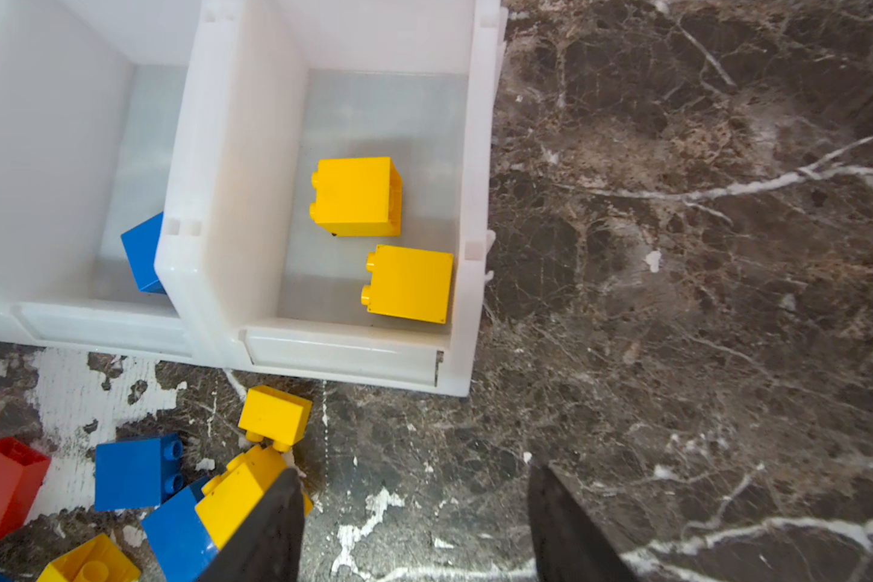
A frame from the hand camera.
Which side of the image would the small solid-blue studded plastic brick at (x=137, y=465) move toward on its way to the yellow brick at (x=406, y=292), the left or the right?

Right

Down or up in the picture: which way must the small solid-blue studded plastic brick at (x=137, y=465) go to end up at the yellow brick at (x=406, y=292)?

Up

